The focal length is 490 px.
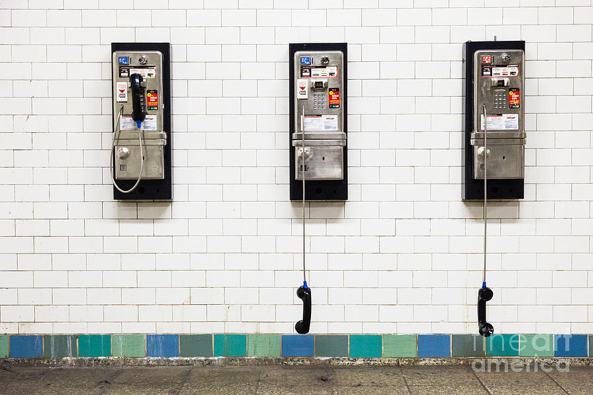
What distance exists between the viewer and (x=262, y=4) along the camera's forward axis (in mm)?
3119

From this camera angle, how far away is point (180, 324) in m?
3.19

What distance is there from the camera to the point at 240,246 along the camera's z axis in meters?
3.18

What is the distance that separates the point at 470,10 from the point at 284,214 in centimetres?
175

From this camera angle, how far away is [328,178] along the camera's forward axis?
304cm

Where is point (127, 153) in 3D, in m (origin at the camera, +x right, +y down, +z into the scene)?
(-1.04, -0.27, 3.02)

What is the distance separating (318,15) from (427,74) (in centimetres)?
79

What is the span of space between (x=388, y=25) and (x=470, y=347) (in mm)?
2136

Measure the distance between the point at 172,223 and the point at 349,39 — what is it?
1635 mm

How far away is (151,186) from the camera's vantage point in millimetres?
3119

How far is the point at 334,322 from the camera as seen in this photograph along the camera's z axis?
125 inches

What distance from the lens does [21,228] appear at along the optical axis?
3.18m

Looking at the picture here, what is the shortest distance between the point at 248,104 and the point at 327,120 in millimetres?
526

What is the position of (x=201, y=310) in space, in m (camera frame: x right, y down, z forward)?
(-0.62, 0.73, 3.19)

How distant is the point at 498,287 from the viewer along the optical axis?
3.17m

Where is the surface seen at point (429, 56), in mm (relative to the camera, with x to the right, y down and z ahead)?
(844, -899, 3129)

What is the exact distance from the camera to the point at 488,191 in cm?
310

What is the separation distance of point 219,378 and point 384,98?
2020mm
